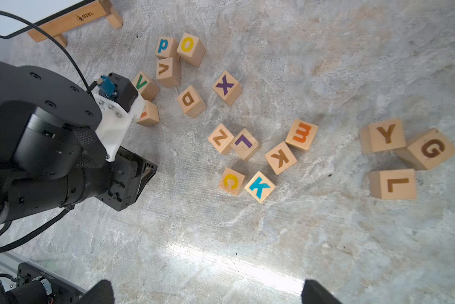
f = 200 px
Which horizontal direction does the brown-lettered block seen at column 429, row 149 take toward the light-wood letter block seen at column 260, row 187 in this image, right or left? left
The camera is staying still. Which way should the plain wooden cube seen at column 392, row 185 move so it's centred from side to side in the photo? left
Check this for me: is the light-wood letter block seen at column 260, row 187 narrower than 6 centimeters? yes
